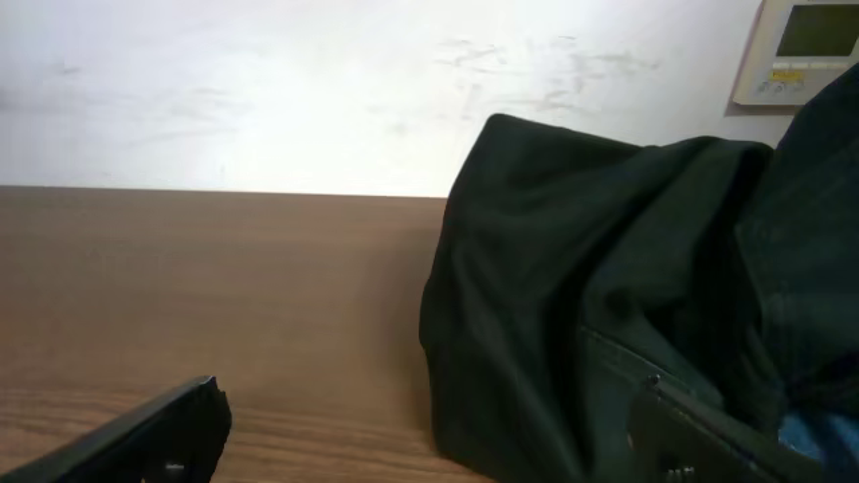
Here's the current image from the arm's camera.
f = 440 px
**To center the gripper on the black clothes located at 589,269, go left or right?**
Right.

**Still short of the black clothes located at 589,269 after the jaws advance 6 cm straight ahead?**
Yes.

